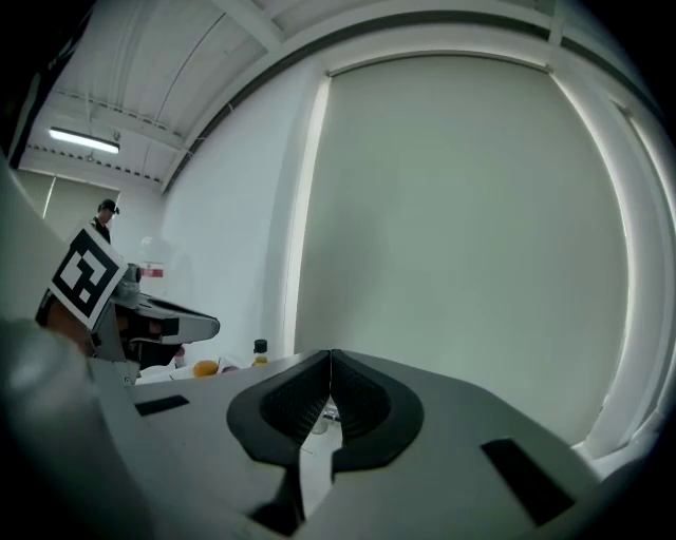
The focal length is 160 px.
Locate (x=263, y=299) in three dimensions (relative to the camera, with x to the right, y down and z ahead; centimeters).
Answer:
(-23.8, 9.6, 47.7)

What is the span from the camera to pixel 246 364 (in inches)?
19.70

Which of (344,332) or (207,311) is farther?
(207,311)

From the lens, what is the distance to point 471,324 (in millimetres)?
324

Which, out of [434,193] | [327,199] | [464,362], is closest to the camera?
[464,362]

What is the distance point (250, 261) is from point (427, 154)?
684 mm

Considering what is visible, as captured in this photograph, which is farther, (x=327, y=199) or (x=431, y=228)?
(x=327, y=199)

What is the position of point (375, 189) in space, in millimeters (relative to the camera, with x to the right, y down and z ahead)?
(118, -253, 467)

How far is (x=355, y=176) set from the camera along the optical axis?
50.1 centimetres

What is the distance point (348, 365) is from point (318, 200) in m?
0.567

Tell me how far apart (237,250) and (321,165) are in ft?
1.555

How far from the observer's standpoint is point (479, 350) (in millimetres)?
305

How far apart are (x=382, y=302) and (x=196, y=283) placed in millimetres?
968

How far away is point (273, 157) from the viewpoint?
0.521 metres

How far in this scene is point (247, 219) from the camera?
546 mm

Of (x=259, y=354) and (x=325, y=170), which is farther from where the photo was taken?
(x=325, y=170)

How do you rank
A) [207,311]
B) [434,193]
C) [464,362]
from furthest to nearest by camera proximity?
1. [207,311]
2. [434,193]
3. [464,362]

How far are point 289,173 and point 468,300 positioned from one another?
69.5 centimetres

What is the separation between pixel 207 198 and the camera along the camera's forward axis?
78.0cm

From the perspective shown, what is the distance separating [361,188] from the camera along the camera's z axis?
0.487 m

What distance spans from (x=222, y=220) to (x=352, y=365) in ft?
2.745

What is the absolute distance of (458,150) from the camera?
358 millimetres

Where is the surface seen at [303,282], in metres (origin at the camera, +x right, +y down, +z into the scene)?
(-0.121, 0.046, 0.549)
